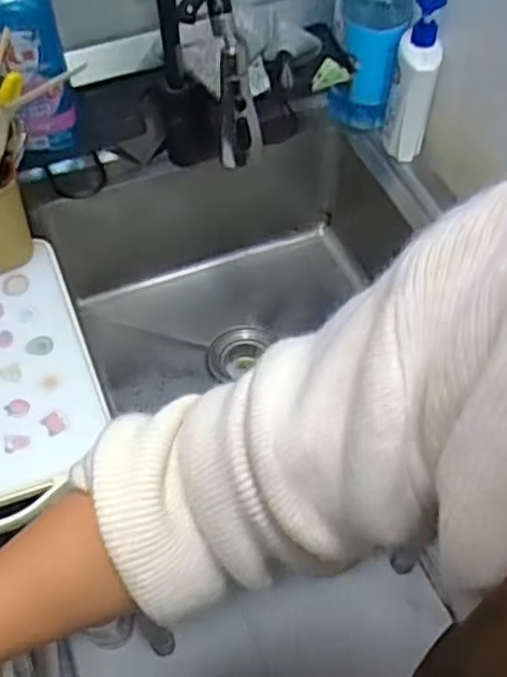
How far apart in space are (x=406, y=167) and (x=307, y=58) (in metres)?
0.199

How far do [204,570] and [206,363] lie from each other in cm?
71.5

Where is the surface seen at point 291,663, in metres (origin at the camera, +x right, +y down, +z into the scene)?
(0.074, 0.624, 1.314)

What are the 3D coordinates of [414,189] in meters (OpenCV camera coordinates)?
(0.229, -0.209, 1.067)

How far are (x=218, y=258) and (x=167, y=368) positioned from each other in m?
0.215

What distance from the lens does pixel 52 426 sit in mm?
740

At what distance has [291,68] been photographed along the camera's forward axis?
3.295 ft

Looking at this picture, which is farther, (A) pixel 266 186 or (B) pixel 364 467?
(A) pixel 266 186

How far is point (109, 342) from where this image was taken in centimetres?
109.5

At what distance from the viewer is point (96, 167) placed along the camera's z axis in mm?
1076

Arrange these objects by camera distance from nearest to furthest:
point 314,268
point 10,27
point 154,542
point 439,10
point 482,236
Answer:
point 482,236 < point 154,542 < point 10,27 < point 439,10 < point 314,268

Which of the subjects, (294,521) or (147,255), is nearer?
(294,521)

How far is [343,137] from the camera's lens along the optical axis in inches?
41.83

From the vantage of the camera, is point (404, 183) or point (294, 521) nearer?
point (294, 521)

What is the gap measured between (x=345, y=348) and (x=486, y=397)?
0.083m

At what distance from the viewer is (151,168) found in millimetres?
1068

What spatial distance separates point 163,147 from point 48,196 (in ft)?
0.611

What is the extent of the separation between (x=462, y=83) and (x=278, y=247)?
1.225 ft

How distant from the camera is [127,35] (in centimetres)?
102.4

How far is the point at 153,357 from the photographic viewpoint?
1.092 metres

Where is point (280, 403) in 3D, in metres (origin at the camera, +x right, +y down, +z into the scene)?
(0.012, 0.030, 0.322)

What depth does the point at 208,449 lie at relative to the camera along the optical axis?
1.197 feet

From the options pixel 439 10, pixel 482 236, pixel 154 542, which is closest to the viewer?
pixel 482 236
